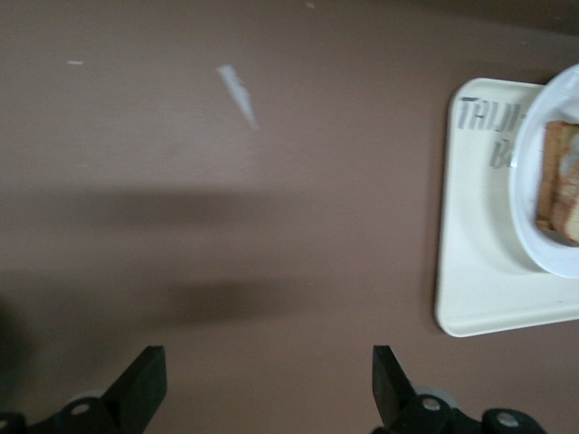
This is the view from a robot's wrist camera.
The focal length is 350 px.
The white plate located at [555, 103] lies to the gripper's right.
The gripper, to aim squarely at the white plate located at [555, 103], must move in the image up.
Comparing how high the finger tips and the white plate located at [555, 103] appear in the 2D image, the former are lower.
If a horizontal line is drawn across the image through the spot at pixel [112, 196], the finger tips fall below it.
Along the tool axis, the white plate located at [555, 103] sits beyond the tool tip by 21.9 cm.
